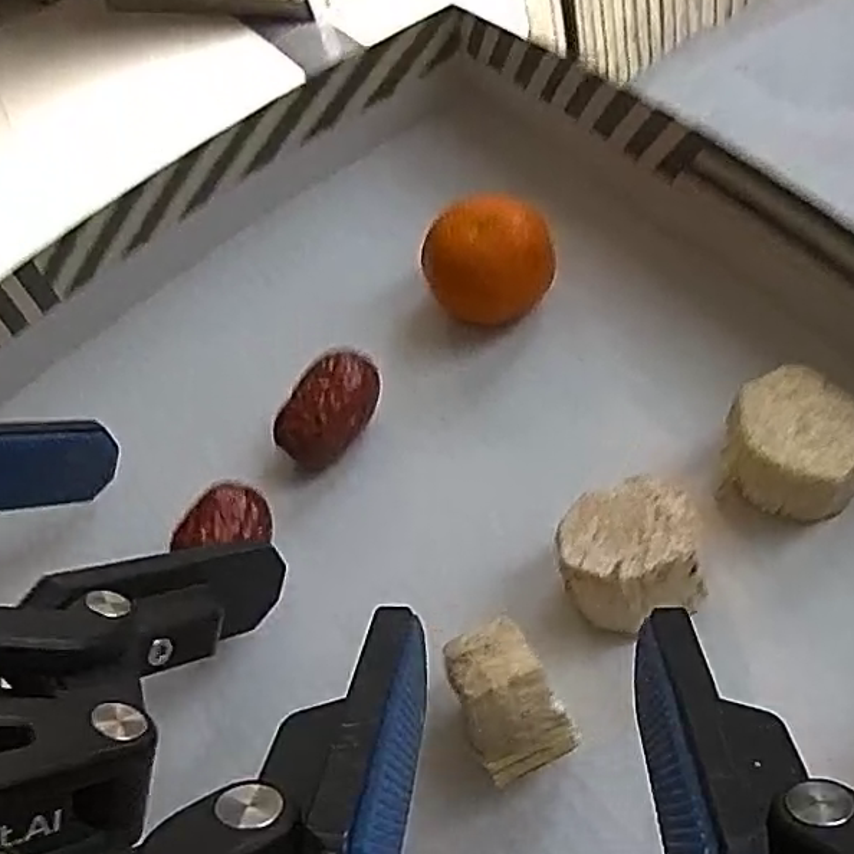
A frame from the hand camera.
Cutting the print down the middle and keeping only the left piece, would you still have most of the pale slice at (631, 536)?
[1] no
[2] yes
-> [1] no
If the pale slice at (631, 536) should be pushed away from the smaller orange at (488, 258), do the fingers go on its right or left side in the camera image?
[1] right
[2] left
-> [2] left
